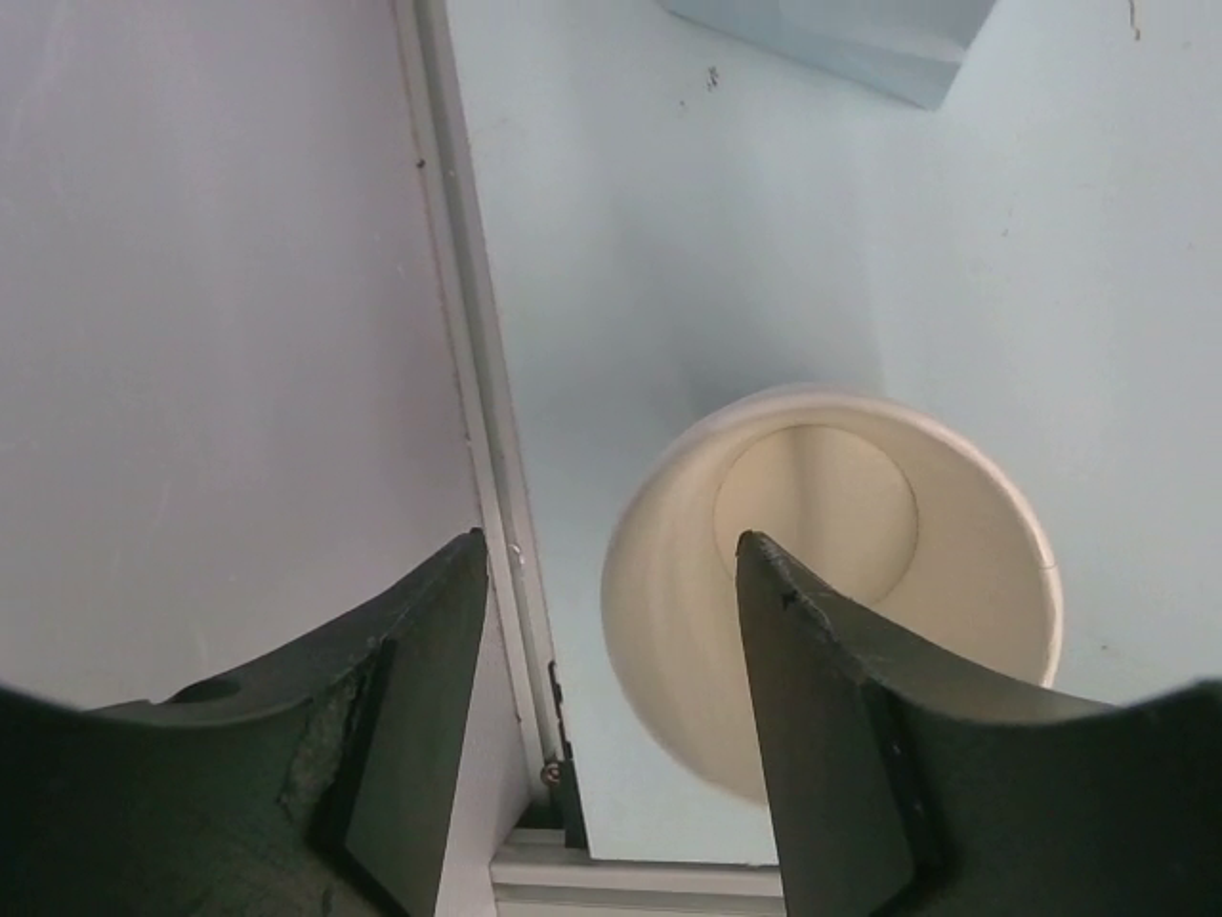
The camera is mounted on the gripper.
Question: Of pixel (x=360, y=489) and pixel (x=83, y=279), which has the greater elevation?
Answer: It's pixel (x=83, y=279).

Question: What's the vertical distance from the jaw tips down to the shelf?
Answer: I'd estimate 16.1 centimetres.

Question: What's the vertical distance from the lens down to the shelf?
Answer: It's 30.0 centimetres up.

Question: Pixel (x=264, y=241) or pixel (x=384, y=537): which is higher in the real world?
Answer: Pixel (x=264, y=241) is higher.

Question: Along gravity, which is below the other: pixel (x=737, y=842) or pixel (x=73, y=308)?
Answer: Pixel (x=737, y=842) is lower.

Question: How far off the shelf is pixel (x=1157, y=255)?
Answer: It's 0.0 centimetres up.

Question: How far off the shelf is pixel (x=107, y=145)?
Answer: Its height is 12.8 centimetres.

